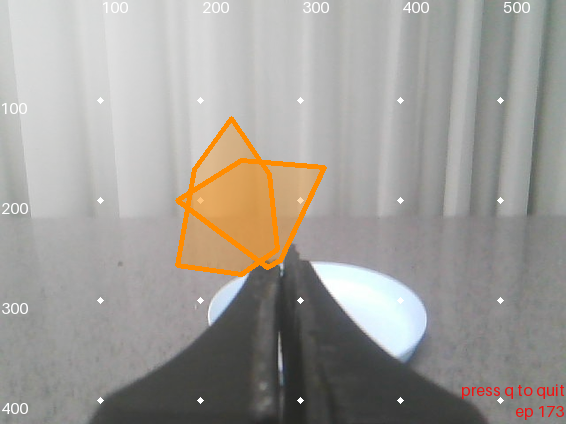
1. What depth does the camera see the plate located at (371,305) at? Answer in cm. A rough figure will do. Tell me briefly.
The camera is 42 centimetres from the plate located at (371,305).
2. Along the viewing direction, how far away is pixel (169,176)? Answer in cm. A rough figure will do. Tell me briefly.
Somewhere near 74 centimetres.
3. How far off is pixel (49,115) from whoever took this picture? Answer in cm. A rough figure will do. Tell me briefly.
I'd say 71 centimetres.
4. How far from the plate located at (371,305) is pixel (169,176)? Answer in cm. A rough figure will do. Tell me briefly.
That's roughly 45 centimetres.
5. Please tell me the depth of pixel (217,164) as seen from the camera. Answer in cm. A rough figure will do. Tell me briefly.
It's roughly 72 centimetres from the lens.
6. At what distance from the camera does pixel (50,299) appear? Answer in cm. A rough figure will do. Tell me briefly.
It's 45 centimetres away.
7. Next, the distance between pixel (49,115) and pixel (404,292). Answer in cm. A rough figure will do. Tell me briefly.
I get 62 centimetres.
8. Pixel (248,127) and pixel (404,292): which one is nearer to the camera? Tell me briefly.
pixel (404,292)
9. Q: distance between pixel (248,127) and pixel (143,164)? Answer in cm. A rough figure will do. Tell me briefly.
Looks like 19 centimetres.
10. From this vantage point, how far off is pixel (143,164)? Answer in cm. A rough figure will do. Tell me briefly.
The depth is 73 centimetres.
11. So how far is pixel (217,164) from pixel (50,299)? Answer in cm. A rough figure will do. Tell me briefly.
I get 34 centimetres.
